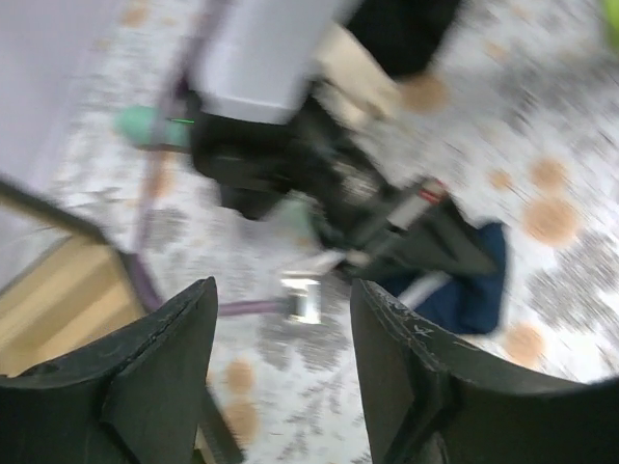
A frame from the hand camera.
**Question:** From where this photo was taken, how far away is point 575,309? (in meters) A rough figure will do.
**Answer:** 0.36 meters

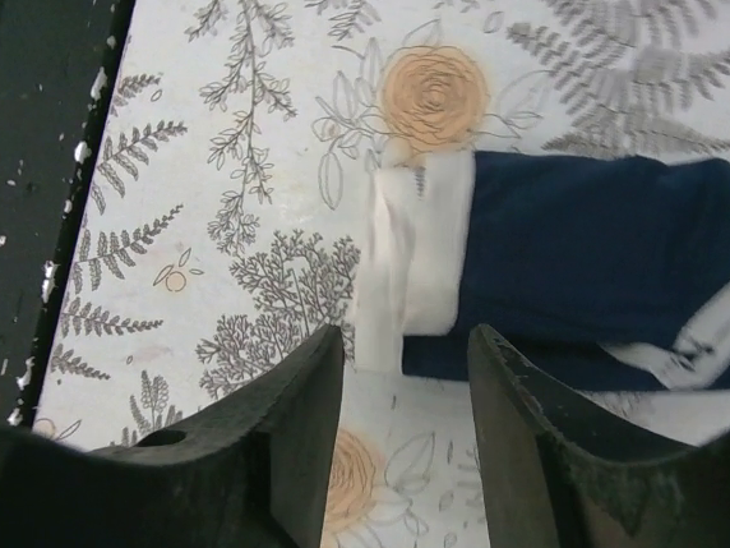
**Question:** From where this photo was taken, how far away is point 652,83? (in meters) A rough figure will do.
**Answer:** 0.20 meters

